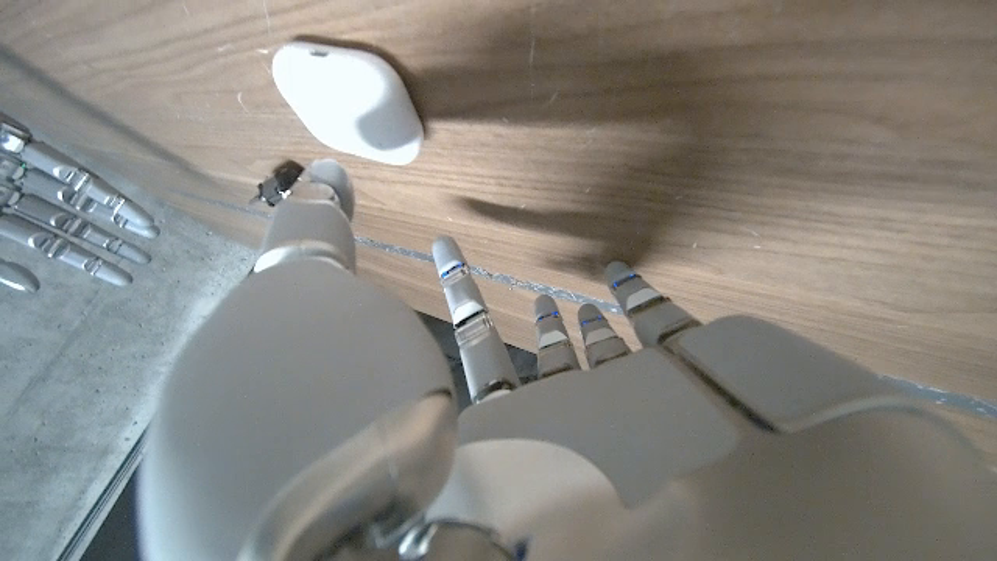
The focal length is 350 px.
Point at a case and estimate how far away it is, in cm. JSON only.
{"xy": [346, 100], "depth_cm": 14.4}
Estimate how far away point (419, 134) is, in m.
0.158
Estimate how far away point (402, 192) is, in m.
0.226
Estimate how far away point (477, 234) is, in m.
0.235
